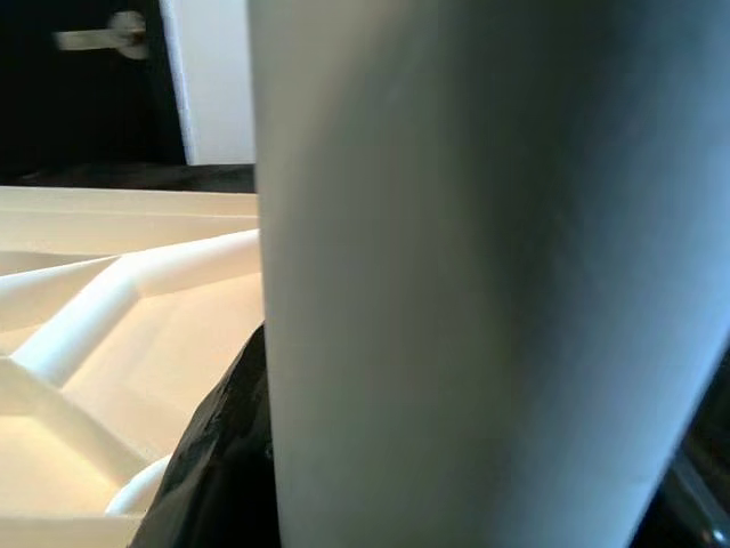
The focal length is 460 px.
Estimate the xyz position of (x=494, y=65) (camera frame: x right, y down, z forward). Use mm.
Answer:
(12, -18, 42)

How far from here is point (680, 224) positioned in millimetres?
47

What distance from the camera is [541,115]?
0.043m

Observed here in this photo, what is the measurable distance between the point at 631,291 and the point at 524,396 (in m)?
0.017

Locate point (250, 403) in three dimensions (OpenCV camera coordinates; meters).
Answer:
(-0.017, 0.020, 0.067)

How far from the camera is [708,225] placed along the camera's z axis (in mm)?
47

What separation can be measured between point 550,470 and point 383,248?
0.035 meters

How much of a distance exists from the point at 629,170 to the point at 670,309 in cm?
1.7

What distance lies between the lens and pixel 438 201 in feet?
0.154

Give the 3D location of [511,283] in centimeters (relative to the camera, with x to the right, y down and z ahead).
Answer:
(1.5, 0.2, 4.9)

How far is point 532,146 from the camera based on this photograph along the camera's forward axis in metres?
0.044

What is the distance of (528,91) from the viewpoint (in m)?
0.042

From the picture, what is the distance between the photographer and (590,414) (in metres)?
0.055

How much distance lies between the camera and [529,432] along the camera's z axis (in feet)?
0.180

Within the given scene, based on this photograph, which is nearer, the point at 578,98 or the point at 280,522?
the point at 578,98

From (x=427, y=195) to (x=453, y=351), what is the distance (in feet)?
0.058

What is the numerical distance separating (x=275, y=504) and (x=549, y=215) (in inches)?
2.03

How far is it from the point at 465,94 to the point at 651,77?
17 mm

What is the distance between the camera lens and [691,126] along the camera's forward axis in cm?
4.4
